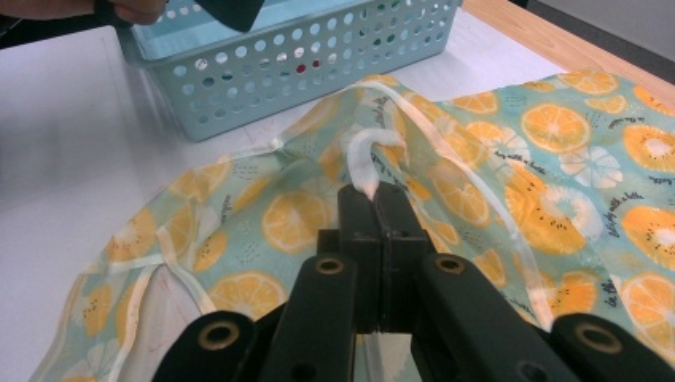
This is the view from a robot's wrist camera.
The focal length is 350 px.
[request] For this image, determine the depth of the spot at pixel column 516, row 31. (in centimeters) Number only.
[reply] 41.6
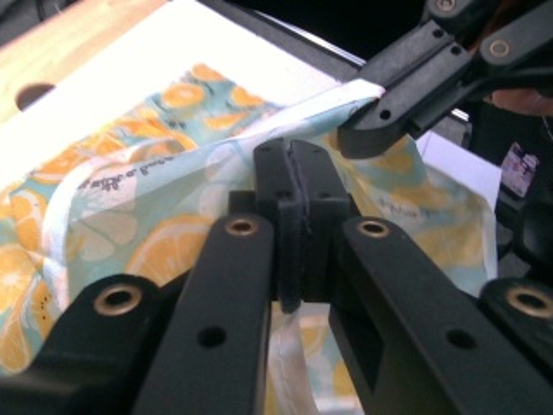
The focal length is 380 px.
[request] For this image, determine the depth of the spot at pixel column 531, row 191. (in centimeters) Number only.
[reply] 83.3
